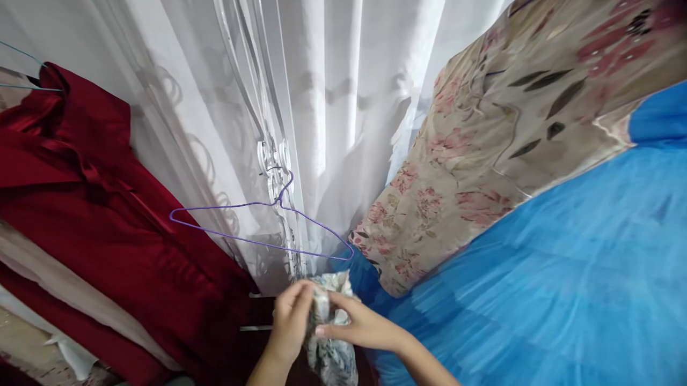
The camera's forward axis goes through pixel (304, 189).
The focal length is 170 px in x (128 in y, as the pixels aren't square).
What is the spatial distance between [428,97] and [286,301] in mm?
791

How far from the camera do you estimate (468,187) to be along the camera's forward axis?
34.0 cm

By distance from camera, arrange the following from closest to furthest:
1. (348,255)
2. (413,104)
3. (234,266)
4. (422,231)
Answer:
1. (422,231)
2. (413,104)
3. (348,255)
4. (234,266)

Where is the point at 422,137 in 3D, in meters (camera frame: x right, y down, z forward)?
(0.330, -0.192, 0.471)

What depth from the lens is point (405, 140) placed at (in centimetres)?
58.9

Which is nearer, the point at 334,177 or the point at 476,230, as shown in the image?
the point at 476,230

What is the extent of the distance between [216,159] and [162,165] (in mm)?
275

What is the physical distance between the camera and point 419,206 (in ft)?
1.603

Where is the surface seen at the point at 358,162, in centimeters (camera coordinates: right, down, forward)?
(20.0, -13.6, 62.9)

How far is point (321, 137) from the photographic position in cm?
52.6

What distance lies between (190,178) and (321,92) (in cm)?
58.4

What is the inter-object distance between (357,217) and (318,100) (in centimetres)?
62.2

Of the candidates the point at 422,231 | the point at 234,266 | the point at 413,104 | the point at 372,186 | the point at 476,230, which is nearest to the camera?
the point at 476,230

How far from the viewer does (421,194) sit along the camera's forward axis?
1.571 feet

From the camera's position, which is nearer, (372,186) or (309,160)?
(309,160)

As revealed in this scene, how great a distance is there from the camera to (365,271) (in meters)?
0.720

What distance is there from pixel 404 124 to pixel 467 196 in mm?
357

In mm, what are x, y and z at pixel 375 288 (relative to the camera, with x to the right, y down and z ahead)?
(276, 516, 662)

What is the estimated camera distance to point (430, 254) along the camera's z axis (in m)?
0.428

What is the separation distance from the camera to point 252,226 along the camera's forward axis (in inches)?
30.96

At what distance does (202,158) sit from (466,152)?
685 millimetres

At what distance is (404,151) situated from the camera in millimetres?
624

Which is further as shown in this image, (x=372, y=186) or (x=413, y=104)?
(x=372, y=186)
